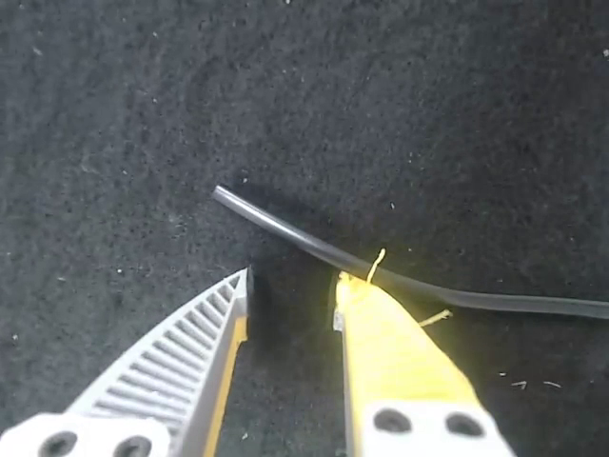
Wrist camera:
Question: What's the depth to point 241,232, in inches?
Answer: around 4.7 inches

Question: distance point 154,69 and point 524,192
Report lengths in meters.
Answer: around 0.103 meters

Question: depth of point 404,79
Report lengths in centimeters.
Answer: around 11.2 centimeters

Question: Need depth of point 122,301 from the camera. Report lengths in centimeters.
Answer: around 12.2 centimeters

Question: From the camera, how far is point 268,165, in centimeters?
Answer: around 11.6 centimeters

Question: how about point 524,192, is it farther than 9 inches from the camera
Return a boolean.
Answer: false

